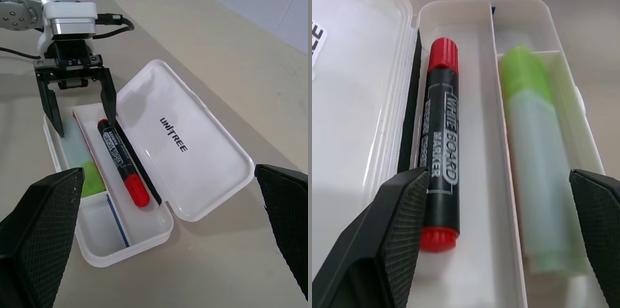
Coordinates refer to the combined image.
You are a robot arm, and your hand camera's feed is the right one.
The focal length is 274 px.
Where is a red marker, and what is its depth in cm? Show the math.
Position in the image: (438, 143)
Edge pixels: (421, 145), (458, 145)
Apparent span = 458 - 421 = 37 px
Physical span ≈ 1.6 cm
Distance from the camera = focal length × physical span / apparent span = 274 × 1.6 / 37 = 11.8 cm
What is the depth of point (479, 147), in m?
0.127
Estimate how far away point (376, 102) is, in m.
0.111
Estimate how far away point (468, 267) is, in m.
0.099
